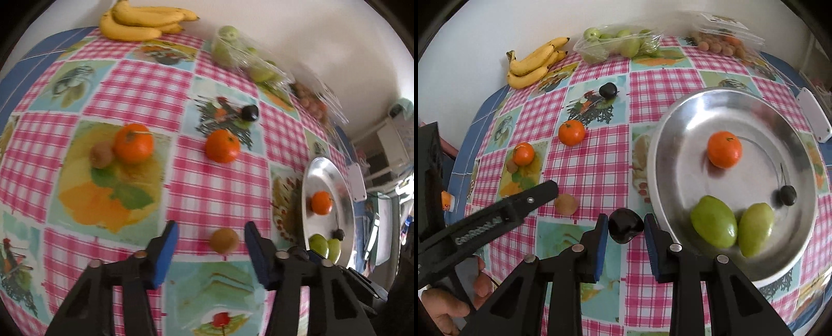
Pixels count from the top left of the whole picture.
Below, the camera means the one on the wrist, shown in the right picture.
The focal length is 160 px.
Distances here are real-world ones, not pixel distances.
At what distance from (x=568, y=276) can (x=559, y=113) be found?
262 millimetres

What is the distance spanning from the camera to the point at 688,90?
0.206 m

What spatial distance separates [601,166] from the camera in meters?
0.192

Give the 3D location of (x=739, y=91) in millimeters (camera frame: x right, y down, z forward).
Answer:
(156, -116, 149)

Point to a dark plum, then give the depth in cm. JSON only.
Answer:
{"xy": [625, 225], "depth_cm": 12.0}

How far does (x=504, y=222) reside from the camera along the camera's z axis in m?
0.073

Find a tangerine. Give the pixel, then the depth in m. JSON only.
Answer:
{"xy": [724, 149], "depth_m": 0.133}

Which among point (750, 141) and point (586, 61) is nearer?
point (750, 141)

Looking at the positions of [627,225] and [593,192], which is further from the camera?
[593,192]

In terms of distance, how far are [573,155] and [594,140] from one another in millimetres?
35

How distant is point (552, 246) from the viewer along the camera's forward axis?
169mm

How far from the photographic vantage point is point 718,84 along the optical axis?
0.652 feet

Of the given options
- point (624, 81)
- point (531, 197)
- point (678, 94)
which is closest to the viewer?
point (531, 197)

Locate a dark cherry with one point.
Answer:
[788,195]

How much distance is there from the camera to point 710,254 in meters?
0.126

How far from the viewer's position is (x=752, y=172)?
0.147 m

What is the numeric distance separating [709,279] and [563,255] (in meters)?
0.079

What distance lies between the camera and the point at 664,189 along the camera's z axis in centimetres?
14.6

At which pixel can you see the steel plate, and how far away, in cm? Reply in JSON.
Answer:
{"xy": [664, 155], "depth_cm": 15.6}

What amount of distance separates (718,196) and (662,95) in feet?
0.534

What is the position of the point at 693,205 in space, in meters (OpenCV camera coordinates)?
(0.072, 0.029, 0.152)
